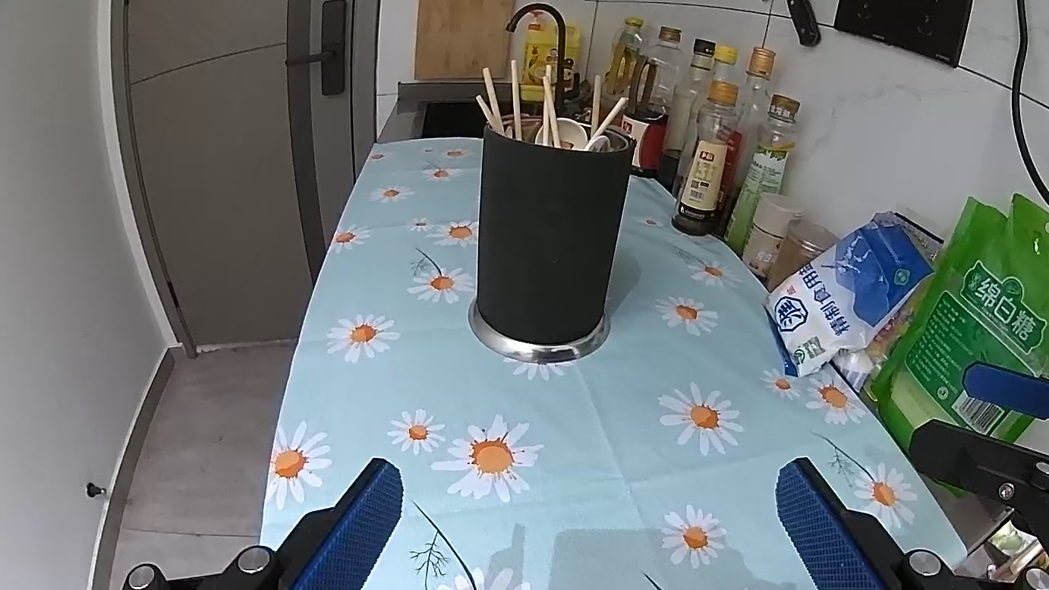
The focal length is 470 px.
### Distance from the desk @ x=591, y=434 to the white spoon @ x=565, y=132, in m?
0.233 m

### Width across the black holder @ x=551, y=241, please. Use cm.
9.8 cm

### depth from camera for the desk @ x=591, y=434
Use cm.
31.1 cm

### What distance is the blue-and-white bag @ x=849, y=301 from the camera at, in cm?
39.1 cm

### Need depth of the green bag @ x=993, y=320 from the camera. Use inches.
10.4 in

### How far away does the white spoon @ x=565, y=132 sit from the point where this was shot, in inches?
13.8 in

